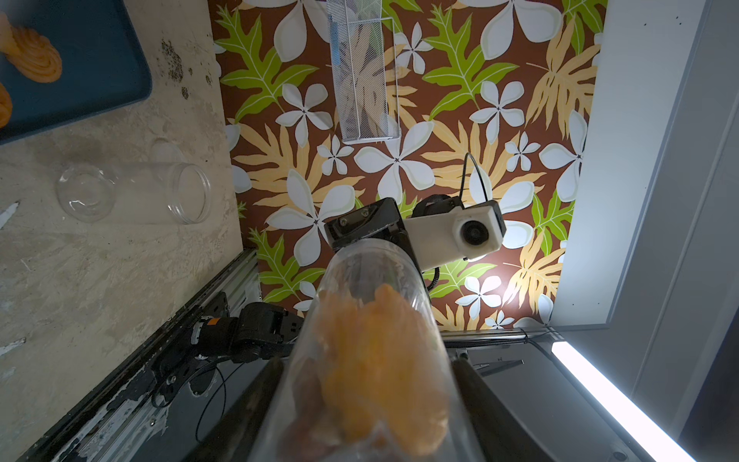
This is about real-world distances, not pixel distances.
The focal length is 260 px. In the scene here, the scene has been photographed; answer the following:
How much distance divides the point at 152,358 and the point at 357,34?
2.355 ft

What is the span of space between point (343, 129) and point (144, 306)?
48.6cm

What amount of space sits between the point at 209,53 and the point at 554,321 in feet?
3.98

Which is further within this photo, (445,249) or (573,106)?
(573,106)

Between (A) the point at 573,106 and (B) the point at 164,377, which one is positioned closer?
(B) the point at 164,377

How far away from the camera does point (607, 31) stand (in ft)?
2.12

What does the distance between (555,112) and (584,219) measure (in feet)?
1.03

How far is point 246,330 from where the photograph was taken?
44.1 centimetres

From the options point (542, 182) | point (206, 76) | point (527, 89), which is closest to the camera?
point (206, 76)

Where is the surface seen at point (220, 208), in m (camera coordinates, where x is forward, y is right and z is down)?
(0.572, -0.325, -0.042)

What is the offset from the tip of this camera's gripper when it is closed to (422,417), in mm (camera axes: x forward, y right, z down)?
(-37, 12, -11)

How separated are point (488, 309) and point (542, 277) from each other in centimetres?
18.8

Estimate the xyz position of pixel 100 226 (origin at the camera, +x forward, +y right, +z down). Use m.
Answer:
(0.301, -0.311, -0.002)

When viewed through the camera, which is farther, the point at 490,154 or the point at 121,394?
the point at 490,154

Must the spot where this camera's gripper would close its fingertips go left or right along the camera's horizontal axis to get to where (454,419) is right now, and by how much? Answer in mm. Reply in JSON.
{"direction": "right", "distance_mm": 20}

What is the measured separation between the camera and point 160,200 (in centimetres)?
26.4

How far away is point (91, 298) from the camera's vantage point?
0.29 m

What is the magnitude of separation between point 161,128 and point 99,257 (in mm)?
203

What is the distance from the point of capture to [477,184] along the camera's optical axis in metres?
0.72

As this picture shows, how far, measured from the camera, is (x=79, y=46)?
0.28 meters

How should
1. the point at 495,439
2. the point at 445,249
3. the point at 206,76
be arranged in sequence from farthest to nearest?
the point at 206,76, the point at 445,249, the point at 495,439

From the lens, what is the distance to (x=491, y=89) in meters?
0.66

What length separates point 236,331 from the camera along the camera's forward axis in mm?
450

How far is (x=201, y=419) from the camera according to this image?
47.3 centimetres

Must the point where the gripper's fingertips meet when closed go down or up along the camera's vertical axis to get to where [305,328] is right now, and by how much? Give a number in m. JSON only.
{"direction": "up", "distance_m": 0.019}

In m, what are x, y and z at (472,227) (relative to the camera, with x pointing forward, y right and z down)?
(0.219, 0.088, -0.001)

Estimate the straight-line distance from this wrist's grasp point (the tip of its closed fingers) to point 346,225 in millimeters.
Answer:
139
